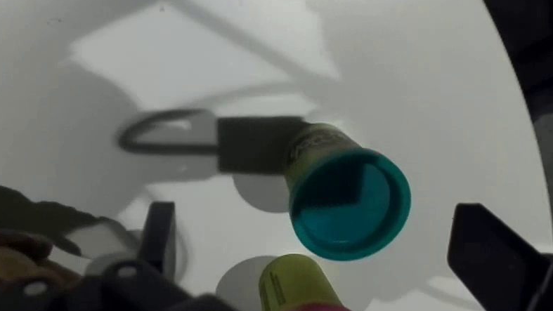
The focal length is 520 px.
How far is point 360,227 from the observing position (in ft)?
0.757

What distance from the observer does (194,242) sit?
27.9 cm

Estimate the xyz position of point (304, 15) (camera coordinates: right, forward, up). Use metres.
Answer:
(0.013, 0.240, 0.065)

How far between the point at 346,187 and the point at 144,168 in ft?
0.332

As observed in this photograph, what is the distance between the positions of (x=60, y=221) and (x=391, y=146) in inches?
6.96

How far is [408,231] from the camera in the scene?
30.1 centimetres

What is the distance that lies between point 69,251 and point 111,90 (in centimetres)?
9.4

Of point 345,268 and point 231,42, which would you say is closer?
point 231,42

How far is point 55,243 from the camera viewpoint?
26.3 cm

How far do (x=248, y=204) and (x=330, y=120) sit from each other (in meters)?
0.062

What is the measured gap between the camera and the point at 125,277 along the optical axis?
109 millimetres

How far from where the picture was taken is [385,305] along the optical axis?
321mm

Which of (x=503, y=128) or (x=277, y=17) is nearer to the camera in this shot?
(x=277, y=17)

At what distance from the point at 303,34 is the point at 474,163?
0.120 metres

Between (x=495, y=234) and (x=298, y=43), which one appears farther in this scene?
(x=298, y=43)

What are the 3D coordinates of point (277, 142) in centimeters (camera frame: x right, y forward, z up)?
(0.0, 26.4, 0.7)

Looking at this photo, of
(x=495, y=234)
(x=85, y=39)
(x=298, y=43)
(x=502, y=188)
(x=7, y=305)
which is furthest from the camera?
(x=502, y=188)

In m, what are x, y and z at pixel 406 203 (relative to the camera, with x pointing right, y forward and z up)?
(0.054, 0.223, -0.020)

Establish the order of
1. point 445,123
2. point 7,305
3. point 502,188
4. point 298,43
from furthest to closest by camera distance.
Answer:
point 502,188 → point 445,123 → point 298,43 → point 7,305

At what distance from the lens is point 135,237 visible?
0.887ft

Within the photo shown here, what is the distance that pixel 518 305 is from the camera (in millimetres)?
136

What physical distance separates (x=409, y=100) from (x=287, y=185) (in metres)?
0.077

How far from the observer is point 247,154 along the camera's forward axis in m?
0.263
